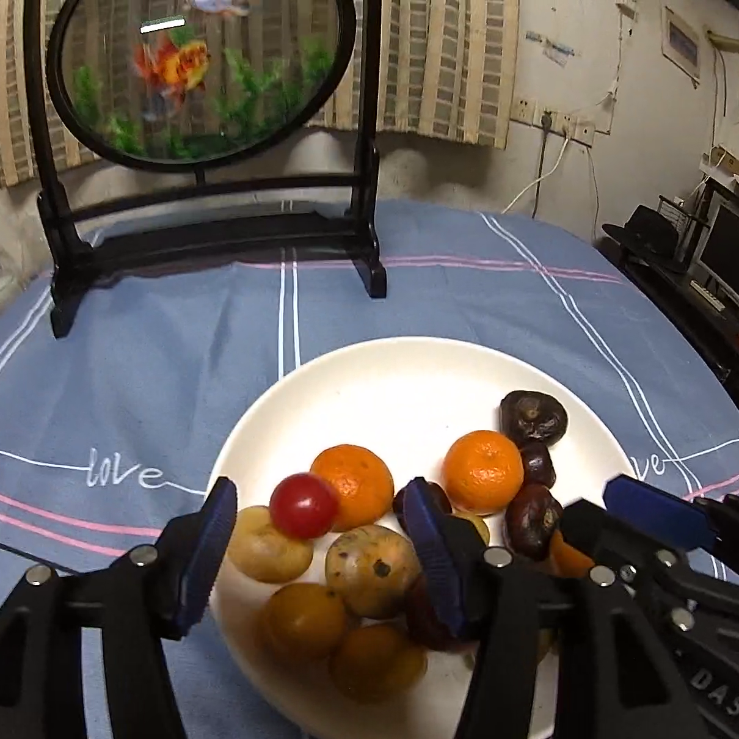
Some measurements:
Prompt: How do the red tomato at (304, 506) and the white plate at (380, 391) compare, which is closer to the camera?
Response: Looks like the red tomato.

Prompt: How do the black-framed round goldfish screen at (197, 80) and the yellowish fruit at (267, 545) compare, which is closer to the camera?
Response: Looks like the yellowish fruit.

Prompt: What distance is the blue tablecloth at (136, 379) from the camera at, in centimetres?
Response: 26.8 cm from the camera.

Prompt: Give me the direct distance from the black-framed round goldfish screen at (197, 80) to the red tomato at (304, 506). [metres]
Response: Looks like 0.370 m.

